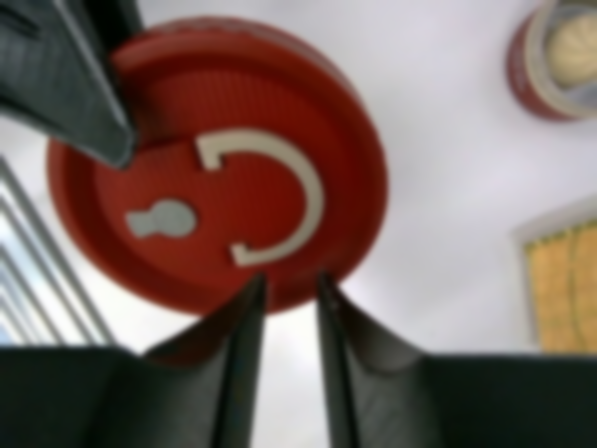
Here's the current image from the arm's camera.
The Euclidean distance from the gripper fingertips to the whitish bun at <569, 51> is 34.0 centimeters.
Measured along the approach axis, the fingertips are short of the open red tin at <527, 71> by 22.9 centimeters.
